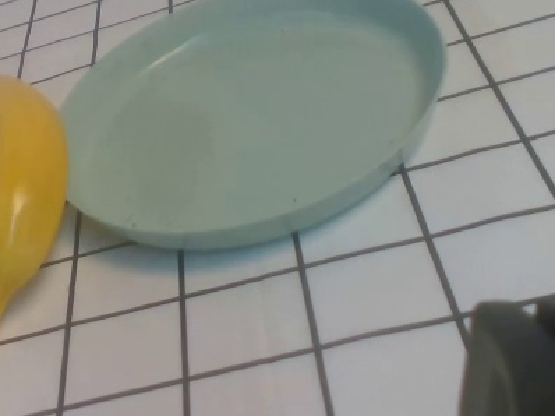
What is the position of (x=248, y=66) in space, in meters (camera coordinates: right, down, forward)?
(-0.015, -0.077, 0.458)

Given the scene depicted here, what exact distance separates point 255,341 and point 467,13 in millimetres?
226

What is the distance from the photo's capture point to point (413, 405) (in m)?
0.279

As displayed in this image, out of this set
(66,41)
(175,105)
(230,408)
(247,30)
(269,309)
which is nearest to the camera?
(230,408)

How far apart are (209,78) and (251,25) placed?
0.050 meters

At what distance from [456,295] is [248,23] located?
240mm

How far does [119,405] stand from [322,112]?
175 millimetres

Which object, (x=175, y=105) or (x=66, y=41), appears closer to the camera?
(x=175, y=105)

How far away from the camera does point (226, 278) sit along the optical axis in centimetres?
34.4

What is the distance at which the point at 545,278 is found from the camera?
1.005ft

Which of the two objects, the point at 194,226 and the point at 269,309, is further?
the point at 194,226

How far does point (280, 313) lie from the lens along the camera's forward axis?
1.058 feet

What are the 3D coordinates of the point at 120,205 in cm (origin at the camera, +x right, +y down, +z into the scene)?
(-7.4, -0.1, 39.3)

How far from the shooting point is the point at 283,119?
41.2 centimetres

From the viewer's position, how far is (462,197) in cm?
34.7

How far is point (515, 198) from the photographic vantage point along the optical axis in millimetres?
339

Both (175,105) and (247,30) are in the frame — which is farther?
(247,30)

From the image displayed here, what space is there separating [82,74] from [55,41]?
0.196 ft

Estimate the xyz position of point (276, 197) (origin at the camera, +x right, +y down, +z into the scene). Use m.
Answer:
(0.000, -0.005, 0.370)

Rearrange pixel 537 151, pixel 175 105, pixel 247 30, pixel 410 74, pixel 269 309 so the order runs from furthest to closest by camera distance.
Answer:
1. pixel 247 30
2. pixel 175 105
3. pixel 410 74
4. pixel 537 151
5. pixel 269 309

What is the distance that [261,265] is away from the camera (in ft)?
1.129

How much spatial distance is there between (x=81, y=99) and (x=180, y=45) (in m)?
0.071

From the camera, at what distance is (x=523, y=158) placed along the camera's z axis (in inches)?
14.00
